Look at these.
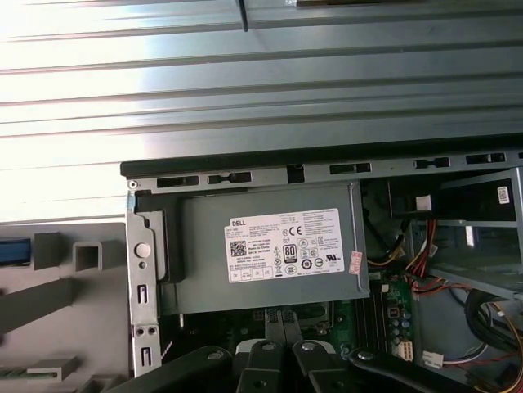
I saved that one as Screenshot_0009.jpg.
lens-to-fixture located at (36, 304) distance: 30.1 centimeters
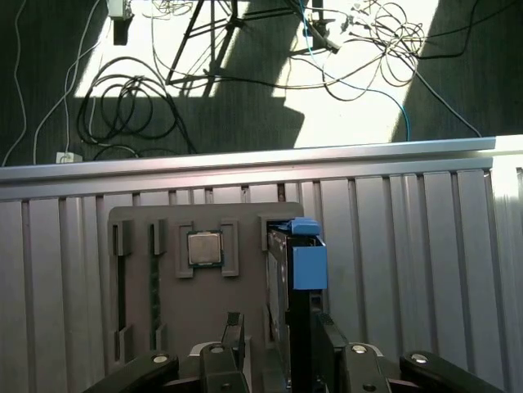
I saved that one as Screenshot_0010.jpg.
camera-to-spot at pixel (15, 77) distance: 120.0 centimeters
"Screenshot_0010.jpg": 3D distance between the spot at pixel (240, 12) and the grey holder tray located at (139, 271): 119.1 centimeters
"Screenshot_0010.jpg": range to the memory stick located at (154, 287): 32.6 centimeters
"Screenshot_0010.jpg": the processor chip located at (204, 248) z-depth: 33.3 centimeters
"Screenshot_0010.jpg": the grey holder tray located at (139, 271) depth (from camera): 34.0 centimeters
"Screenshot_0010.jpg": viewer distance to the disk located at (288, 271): 20.1 centimeters
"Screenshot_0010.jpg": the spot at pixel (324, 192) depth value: 36.1 centimeters
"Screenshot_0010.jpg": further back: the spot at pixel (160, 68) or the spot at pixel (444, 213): The spot at pixel (160, 68)
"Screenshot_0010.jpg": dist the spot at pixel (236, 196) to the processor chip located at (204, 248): 6.7 centimeters
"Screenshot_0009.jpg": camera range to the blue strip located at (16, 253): 30.8 centimeters
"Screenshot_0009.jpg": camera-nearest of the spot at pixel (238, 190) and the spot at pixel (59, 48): The spot at pixel (238, 190)
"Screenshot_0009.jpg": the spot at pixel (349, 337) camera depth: 35.0 centimeters
